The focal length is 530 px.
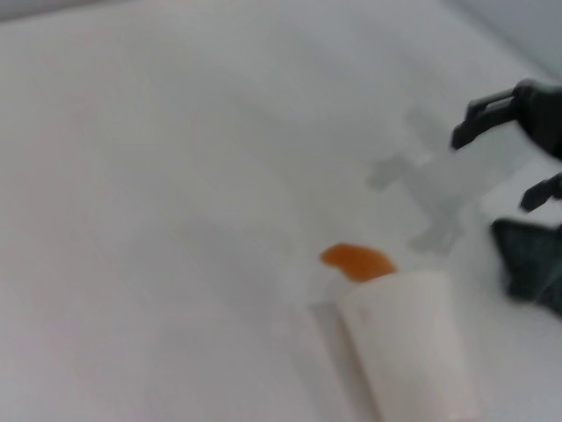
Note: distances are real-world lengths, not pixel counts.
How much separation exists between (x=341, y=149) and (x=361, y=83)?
12.1 centimetres

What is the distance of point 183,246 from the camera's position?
0.339m

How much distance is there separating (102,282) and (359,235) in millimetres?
199

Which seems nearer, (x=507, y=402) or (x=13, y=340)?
(x=13, y=340)

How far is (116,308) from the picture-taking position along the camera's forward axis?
295mm

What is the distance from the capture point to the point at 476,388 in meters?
0.370

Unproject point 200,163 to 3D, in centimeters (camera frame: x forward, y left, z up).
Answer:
(38.9, 5.4, 3.6)

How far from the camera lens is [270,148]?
0.433 metres

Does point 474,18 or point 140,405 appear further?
point 474,18

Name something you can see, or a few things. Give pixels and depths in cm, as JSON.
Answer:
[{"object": "blotch", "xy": [356, 261], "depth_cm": 39.4}, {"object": "rag", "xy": [531, 263], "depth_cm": 43.8}, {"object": "cup", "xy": [413, 344], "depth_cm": 29.4}]

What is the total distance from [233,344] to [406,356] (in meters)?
0.098

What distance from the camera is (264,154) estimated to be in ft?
1.396

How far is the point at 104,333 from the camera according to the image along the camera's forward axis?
28.4cm

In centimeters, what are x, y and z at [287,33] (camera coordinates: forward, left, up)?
(56.0, -1.3, 18.8)

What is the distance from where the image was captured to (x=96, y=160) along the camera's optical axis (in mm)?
351

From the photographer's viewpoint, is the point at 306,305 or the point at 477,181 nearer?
the point at 306,305

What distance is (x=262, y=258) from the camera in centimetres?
35.9

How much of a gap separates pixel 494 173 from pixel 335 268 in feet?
0.882
